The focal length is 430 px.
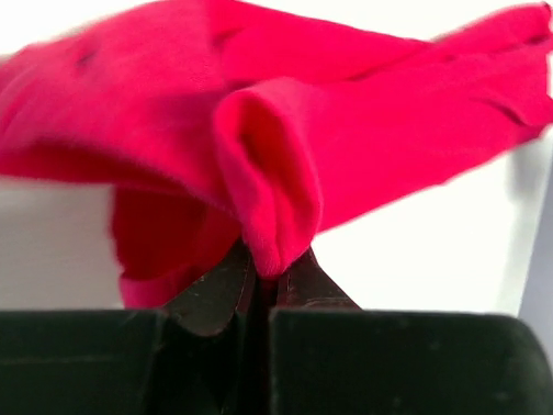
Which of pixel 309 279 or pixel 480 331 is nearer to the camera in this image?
pixel 480 331

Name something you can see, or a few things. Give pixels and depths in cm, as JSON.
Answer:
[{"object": "t-shirt", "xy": [334, 121], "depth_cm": 29.2}]

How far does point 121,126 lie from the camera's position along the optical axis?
158 mm

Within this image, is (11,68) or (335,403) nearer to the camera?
(335,403)

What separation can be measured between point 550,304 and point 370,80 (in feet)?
2.30

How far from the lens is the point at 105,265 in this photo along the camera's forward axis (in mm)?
226

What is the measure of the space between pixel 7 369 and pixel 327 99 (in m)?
0.27

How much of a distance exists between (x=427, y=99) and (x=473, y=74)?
7.0 cm

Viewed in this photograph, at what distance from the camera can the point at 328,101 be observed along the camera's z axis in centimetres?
28.3

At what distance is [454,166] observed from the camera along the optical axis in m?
0.43

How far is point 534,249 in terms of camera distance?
0.79 meters

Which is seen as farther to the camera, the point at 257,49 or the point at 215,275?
the point at 257,49

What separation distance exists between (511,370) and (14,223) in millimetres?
209

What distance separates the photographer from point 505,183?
569 mm

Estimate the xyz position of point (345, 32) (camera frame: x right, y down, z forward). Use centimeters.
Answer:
(4.7, -12.1, 29.0)

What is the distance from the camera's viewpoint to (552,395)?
0.03m

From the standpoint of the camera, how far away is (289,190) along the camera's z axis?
0.12 m

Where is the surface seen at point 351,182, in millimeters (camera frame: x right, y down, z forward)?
(57, -19, 326)
